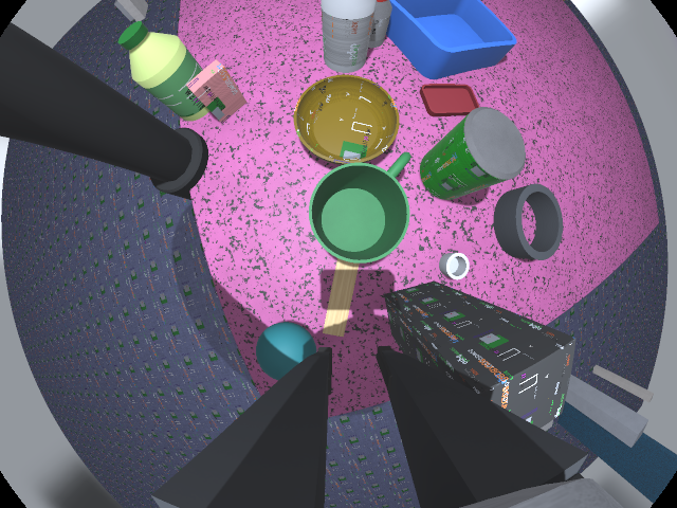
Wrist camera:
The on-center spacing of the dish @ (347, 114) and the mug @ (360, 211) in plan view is 114 mm.
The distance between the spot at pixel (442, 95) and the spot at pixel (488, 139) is 170 mm.
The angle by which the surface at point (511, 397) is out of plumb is 90 degrees.
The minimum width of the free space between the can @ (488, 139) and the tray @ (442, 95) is 48 mm.
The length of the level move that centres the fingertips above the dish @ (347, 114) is 202 mm.
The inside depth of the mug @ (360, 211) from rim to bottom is 72 mm.
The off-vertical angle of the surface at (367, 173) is 1 degree.
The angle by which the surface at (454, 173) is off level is 90 degrees.
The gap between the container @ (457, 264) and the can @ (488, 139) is 63 mm.
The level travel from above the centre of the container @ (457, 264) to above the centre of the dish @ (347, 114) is 208 mm.
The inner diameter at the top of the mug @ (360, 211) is 80 mm.
